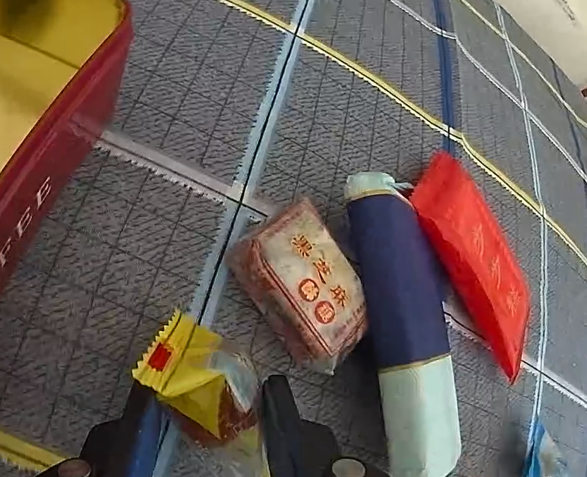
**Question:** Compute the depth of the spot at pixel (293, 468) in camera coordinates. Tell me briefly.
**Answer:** The spot at pixel (293, 468) appears at a camera distance of 7 cm.

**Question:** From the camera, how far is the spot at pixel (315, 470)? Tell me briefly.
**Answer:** Measured from the camera, the spot at pixel (315, 470) is 8 cm away.

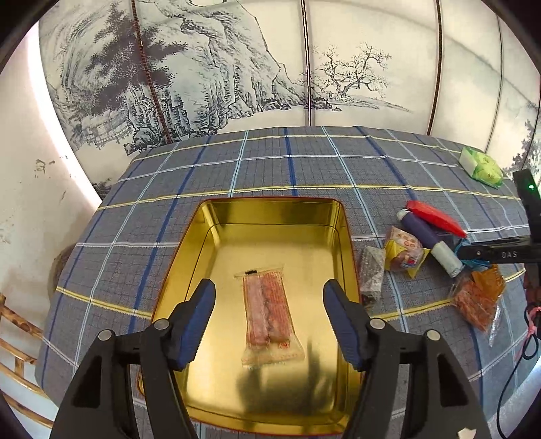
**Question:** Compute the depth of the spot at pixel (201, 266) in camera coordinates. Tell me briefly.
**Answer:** The spot at pixel (201, 266) appears at a camera distance of 24 cm.

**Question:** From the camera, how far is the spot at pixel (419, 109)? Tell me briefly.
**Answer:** Measured from the camera, the spot at pixel (419, 109) is 52 cm away.

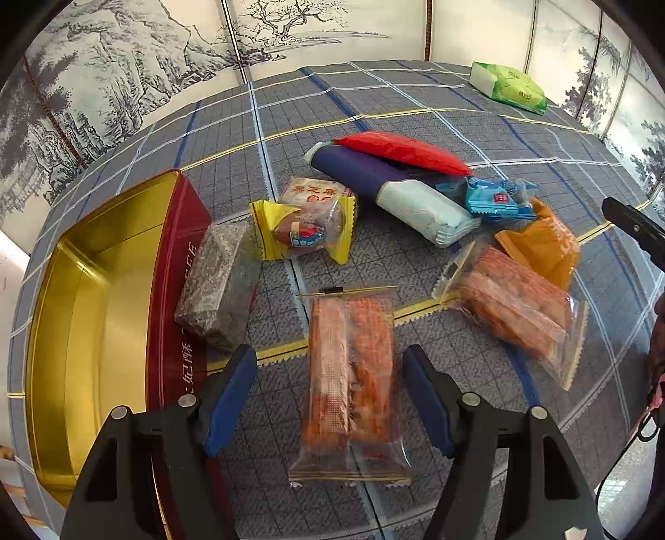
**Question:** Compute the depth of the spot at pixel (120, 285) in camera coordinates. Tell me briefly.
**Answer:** The spot at pixel (120, 285) appears at a camera distance of 16 cm.

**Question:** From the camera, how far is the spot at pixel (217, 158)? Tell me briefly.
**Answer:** Measured from the camera, the spot at pixel (217, 158) is 23 cm away.

